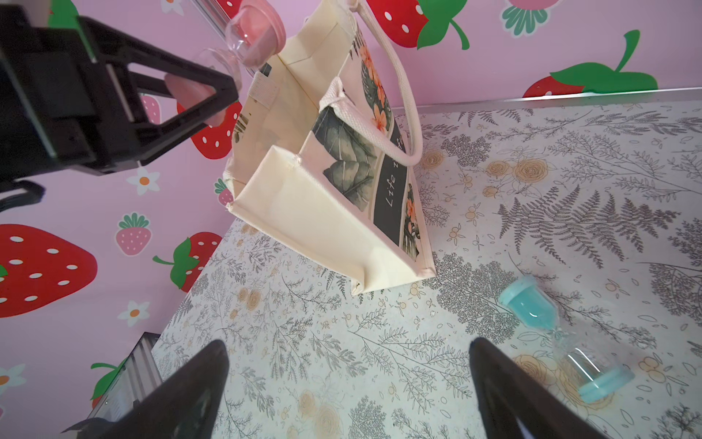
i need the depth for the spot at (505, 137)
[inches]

It's about 15.5 inches away.

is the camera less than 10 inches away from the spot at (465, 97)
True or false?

False

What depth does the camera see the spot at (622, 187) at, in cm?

Its depth is about 28.8 centimeters.

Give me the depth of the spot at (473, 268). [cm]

It's roughly 32.7 centimeters from the lens.

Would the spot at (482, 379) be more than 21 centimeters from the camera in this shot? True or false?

False

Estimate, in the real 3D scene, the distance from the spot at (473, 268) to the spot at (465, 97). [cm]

About 32.3 centimeters, straight-line.

